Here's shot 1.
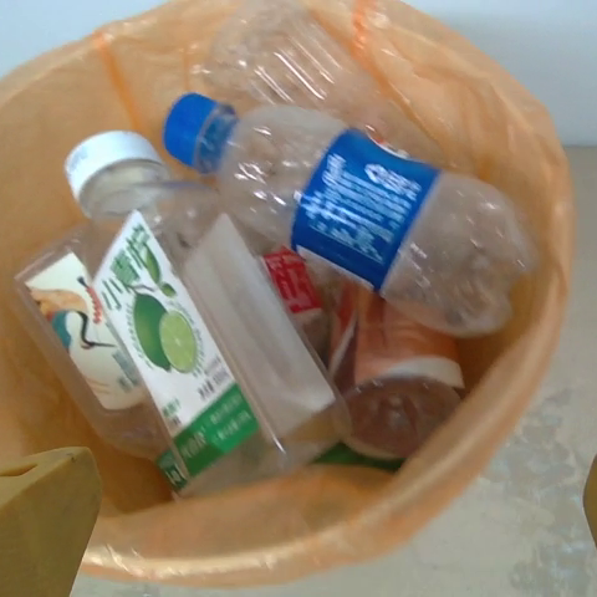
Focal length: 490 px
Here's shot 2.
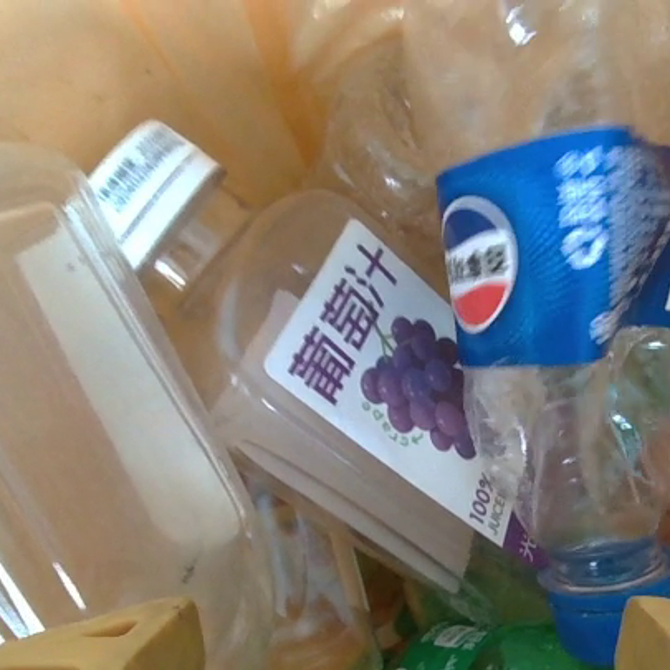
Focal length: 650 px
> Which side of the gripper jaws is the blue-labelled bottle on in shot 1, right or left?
right
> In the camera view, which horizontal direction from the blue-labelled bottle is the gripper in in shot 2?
left
